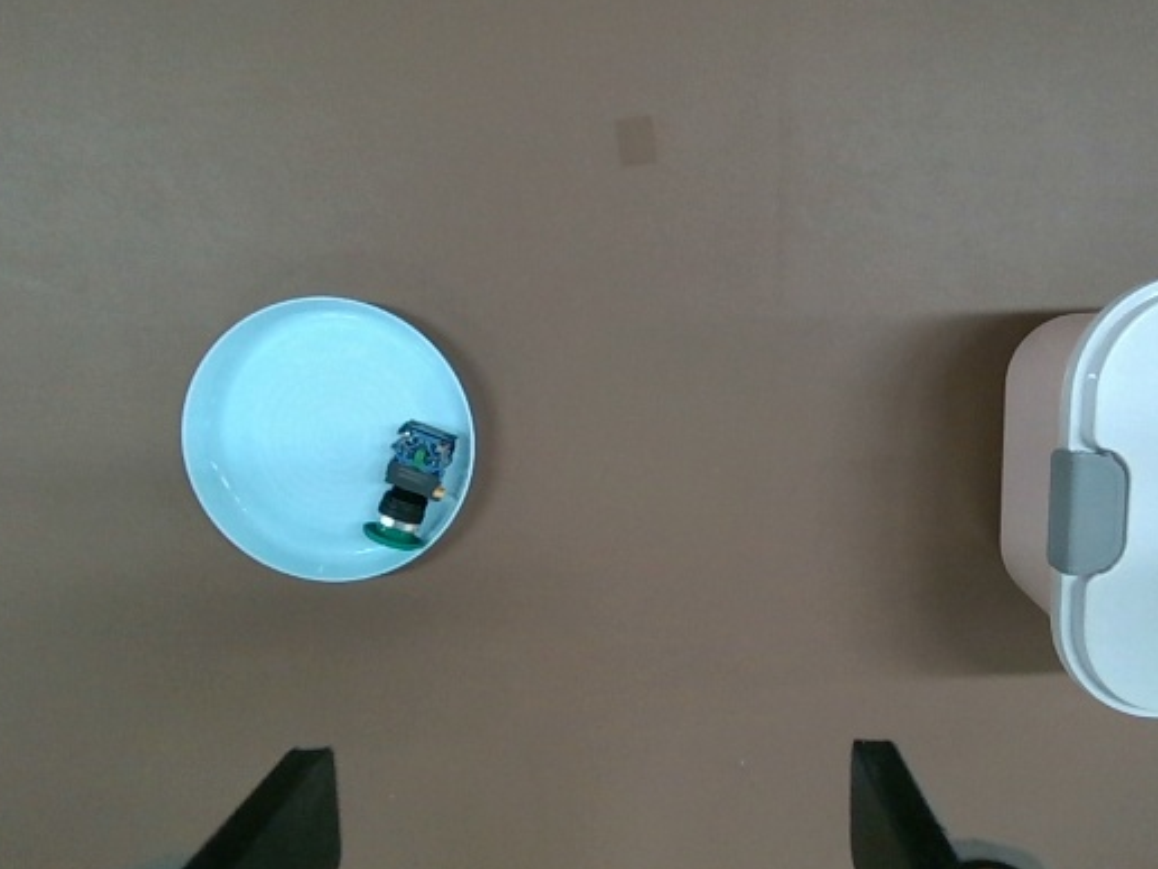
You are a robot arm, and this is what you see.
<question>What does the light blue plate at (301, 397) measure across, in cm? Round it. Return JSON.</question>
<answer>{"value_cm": 18}</answer>
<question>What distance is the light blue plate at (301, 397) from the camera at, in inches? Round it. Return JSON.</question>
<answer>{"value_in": 22}</answer>
